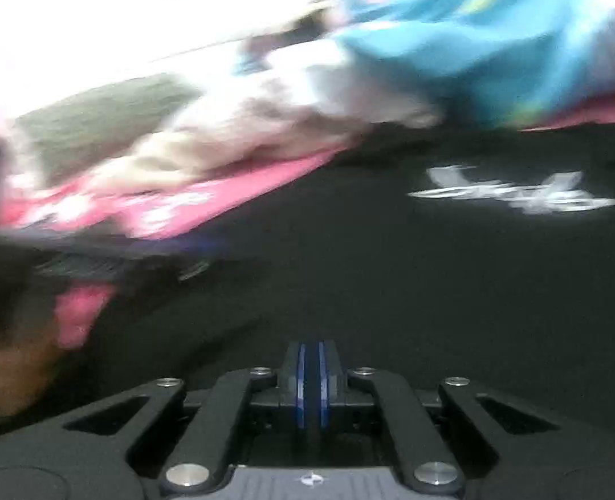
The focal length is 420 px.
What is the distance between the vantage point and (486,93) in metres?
0.47

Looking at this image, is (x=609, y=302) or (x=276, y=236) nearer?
(x=609, y=302)

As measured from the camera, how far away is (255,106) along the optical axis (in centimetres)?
51.3

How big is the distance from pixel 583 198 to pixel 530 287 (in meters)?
0.14

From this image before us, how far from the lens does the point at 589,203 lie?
280 millimetres

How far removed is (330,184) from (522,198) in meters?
0.18

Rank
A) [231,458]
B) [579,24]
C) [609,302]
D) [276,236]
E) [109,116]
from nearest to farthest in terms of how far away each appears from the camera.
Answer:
[231,458] < [609,302] < [276,236] < [579,24] < [109,116]

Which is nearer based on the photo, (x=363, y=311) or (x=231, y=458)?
(x=231, y=458)

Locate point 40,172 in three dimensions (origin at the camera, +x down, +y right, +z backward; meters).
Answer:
(-0.161, -0.560, -0.759)

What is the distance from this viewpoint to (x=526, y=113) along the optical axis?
46.2 cm

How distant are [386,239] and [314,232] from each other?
0.195 ft

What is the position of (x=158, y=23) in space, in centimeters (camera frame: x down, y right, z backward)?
(-66.6, -44.3, -108.0)

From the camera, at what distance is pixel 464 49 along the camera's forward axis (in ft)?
1.40

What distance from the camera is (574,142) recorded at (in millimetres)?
382

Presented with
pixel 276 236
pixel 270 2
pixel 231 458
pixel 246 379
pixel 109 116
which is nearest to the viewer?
pixel 231 458

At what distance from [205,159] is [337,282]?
35.3cm

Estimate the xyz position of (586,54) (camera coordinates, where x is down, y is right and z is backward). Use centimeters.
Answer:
(-24.5, 34.7, -40.9)

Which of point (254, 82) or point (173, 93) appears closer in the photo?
point (254, 82)

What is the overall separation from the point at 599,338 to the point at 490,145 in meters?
0.30

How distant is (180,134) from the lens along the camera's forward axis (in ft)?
1.78

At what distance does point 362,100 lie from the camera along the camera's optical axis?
55.2cm

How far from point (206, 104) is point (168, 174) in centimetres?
10.7

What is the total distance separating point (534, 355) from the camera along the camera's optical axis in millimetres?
169
